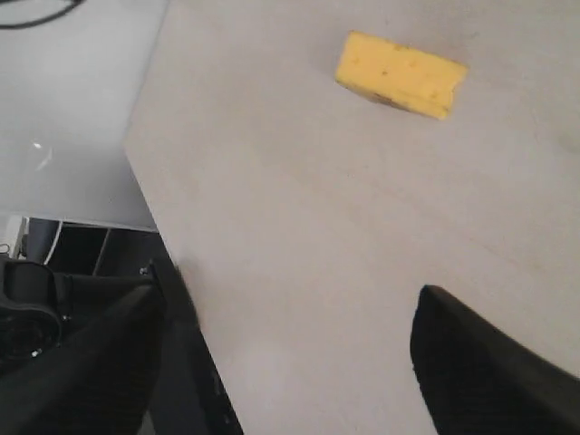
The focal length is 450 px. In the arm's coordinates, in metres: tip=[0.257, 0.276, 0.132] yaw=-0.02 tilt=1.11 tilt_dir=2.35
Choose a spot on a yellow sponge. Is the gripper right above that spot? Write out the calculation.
Yellow sponge: pixel (401, 74)
Going straight down, the gripper lands at: (550, 334)
Error right in the image ~ -0.046 m
Error up in the image ~ 0.146 m
Image right, in the arm's axes = (cos(yaw), sin(yaw)) = (cos(-0.02), sin(-0.02)) = (1.000, -0.020)
Image up, in the arm's axes = (-sin(yaw), cos(yaw)) = (0.020, 1.000)
Move = error right * image right + error up * image up = -0.046 * (1.000, -0.020) + 0.146 * (0.020, 1.000) = (-0.043, 0.147) m
Target = tip + move = (0.257, 0.276) + (-0.043, 0.147) = (0.214, 0.423) m
Length of the move = sqrt((-0.043)**2 + 0.147**2) = 0.153 m
Lined up (within 0.02 m)? 0.153 >= 0.02, so no
